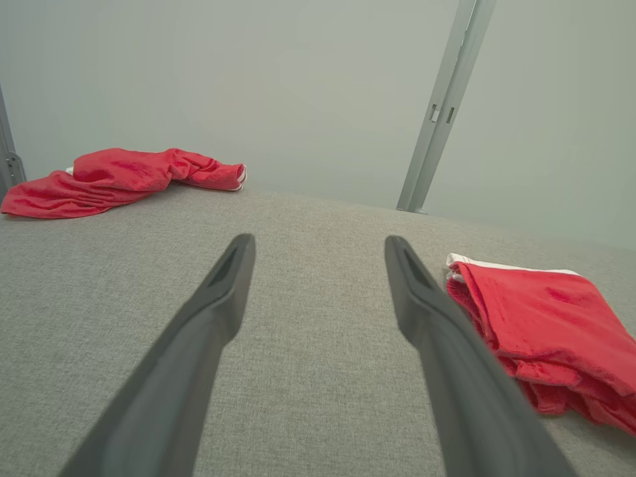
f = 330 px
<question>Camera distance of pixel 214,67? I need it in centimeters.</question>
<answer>66.5</answer>
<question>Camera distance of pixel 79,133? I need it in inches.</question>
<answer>28.7</answer>
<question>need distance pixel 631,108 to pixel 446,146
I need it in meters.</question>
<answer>0.417</answer>
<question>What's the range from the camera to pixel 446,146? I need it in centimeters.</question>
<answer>76.8</answer>
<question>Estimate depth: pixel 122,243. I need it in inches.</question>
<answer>12.5</answer>
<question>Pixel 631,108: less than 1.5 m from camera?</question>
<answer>yep</answer>
